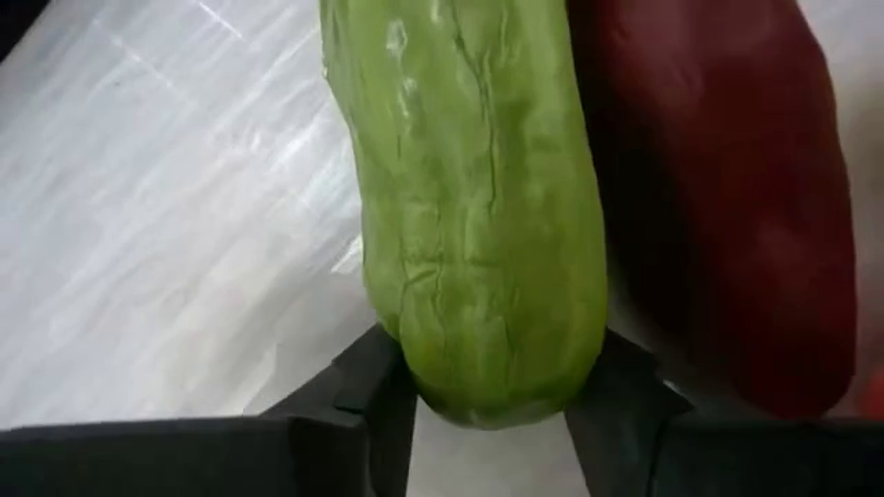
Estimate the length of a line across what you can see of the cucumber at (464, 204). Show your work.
Physical size ~ 4.1 cm
Edges: (362, 222), (596, 181)
Size in the image = sqrt((596 - 362)**2 + (222 - 181)**2) = 238 px
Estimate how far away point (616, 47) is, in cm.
8.2
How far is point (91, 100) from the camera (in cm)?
12.3
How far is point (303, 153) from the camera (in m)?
0.12
